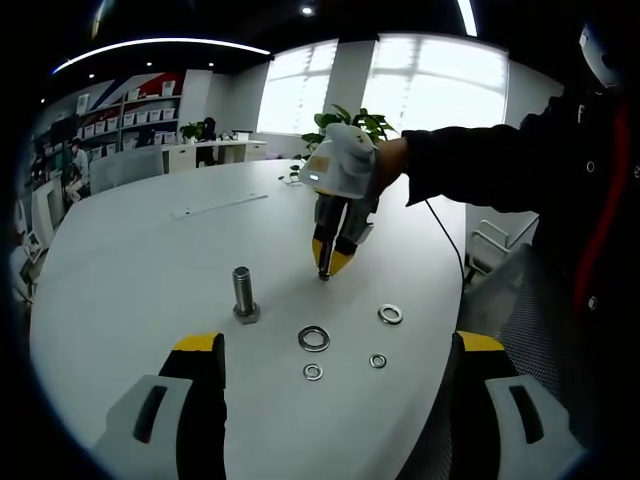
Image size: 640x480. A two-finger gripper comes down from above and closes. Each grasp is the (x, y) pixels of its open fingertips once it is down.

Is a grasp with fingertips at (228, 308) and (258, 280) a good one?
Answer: Yes

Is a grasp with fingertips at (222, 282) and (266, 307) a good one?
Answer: Yes

